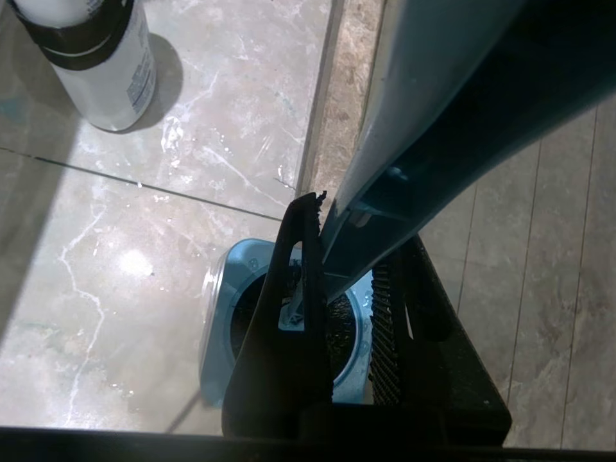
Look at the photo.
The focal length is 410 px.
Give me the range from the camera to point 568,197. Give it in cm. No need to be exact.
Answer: 51 cm.
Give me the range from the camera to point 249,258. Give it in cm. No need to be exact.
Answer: 24 cm.
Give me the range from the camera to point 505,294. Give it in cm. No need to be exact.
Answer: 47 cm.
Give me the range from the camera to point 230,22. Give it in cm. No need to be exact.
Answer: 44 cm.
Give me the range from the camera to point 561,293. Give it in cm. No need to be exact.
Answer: 50 cm.
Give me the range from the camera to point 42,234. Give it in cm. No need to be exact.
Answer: 37 cm.
